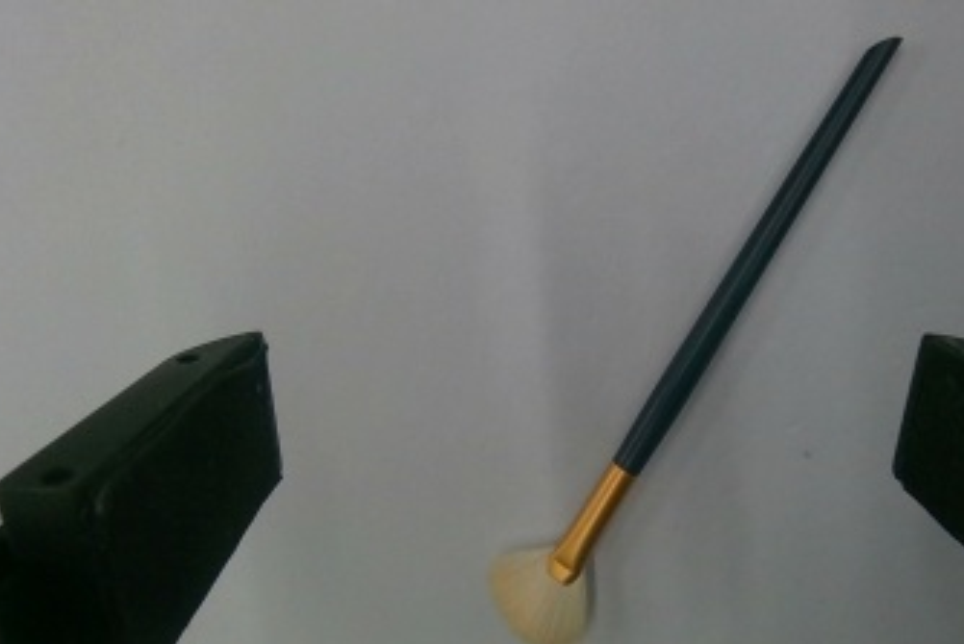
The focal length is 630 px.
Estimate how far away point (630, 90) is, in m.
0.152
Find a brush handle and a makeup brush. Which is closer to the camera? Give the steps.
Brush handle: at (682, 373), depth ~ 15.2 cm
Makeup brush: at (538, 584), depth ~ 17.2 cm
Compare the depths: 15.2 < 17.2
Closer: brush handle
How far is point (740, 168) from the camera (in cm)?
14.7
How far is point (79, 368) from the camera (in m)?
0.226
